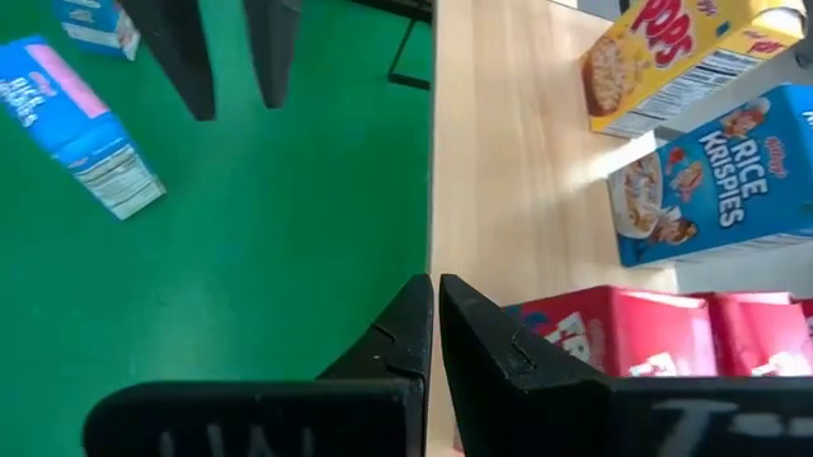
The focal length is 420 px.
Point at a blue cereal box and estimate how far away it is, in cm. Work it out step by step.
Pixel: (69, 121)
Edges: (47, 152), (101, 101)
Size in pixels = sqrt((101 - 47)^2 + (152 - 101)^2) = 74 px
Real size: about 4.0 cm
Distance from the camera = focal length * real size / size in pixels = 420 * 4.0 / 74 = 22.7 cm
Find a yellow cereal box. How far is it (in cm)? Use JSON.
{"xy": [681, 45], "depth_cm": 25.3}
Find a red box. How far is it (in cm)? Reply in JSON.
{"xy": [764, 347], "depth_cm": 14.5}
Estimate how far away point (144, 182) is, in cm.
30.6
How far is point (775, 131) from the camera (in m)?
0.207
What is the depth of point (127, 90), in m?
0.365
